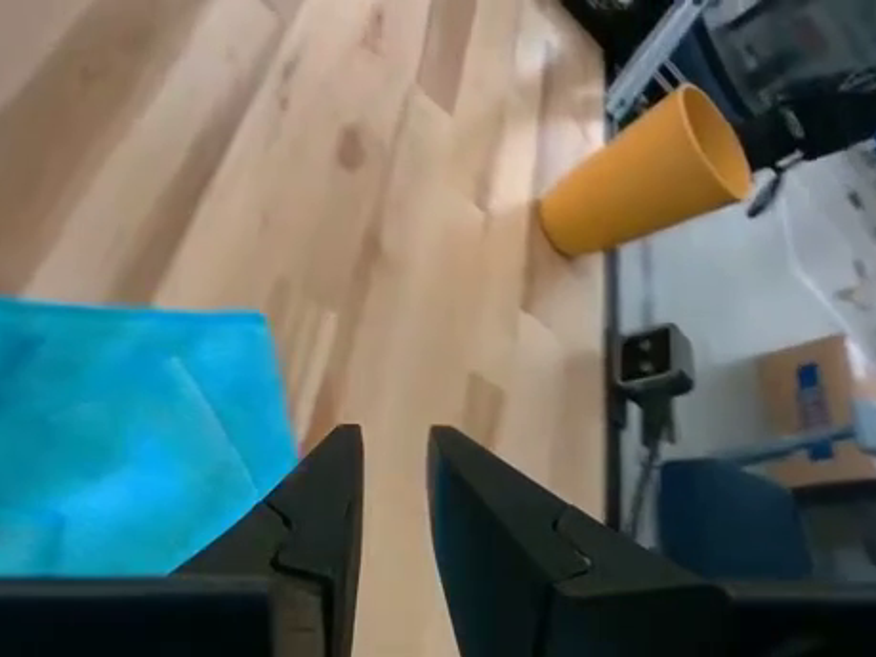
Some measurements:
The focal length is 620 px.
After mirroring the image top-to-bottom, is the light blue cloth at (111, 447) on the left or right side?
Left.

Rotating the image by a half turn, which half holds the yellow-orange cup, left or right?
Left.

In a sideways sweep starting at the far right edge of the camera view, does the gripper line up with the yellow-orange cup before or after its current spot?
Before.

